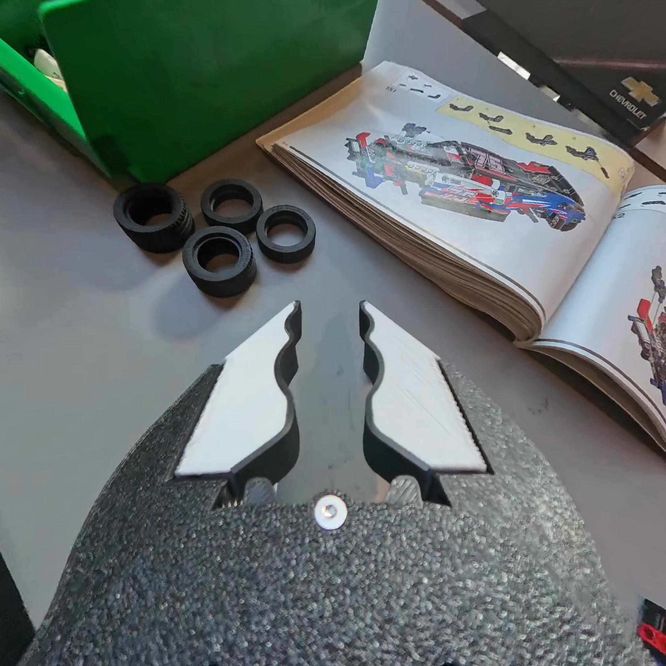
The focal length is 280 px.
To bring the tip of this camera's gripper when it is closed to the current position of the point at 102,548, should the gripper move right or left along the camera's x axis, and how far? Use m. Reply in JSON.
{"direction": "left", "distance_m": 0.041}

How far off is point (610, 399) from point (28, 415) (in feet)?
1.21

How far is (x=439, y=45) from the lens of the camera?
324 mm

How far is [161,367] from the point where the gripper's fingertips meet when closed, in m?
0.11

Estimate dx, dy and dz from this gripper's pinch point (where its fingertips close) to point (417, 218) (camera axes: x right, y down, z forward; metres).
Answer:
(0.059, -0.066, 0.042)

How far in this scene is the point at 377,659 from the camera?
37mm

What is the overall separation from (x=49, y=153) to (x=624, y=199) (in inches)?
18.49

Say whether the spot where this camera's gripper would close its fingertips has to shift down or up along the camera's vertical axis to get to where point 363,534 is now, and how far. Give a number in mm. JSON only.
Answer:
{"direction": "down", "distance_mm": 49}

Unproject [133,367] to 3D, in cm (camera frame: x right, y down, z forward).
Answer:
(-12.1, 2.1, 16.9)

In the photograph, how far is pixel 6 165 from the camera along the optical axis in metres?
0.20

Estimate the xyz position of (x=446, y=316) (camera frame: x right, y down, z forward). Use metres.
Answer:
(0.083, -0.012, 0.206)

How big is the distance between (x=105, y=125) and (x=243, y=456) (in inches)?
7.99

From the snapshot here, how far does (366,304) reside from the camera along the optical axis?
0.469 ft

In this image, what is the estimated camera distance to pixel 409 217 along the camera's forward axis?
19.5 centimetres

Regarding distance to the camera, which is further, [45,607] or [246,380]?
[45,607]

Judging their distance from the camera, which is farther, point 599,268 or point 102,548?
point 599,268

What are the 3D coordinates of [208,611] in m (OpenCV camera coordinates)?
(-0.018, 0.040, 0.040)

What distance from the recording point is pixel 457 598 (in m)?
0.04

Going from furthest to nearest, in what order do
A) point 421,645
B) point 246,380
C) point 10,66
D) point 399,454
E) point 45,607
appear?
point 10,66 > point 45,607 > point 246,380 > point 399,454 > point 421,645

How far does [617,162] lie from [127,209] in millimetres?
371

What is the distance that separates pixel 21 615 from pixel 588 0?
2.150 ft

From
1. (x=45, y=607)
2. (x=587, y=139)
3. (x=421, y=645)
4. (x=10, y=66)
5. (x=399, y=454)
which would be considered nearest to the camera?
(x=421, y=645)

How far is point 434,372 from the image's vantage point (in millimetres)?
90

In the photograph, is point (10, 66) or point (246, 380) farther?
point (10, 66)

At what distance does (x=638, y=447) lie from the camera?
18.8 centimetres

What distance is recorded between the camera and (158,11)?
0.14m
